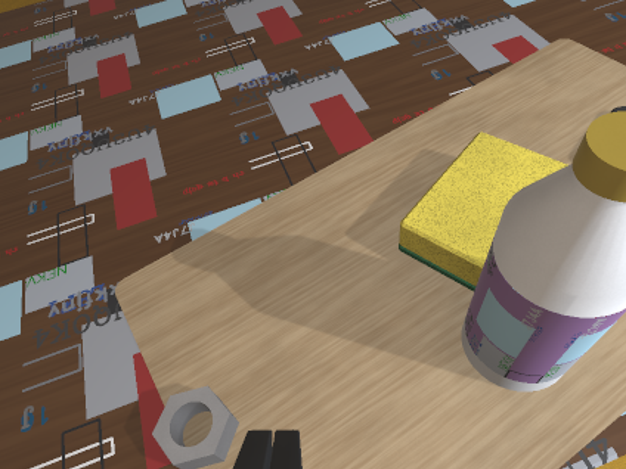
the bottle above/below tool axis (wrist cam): up: 3.0 cm
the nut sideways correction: left: 6.9 cm
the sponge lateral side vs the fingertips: right
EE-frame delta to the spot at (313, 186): right: 1.0 cm; up: 3.8 cm; forward: 27.8 cm
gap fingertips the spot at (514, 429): 19.1 cm
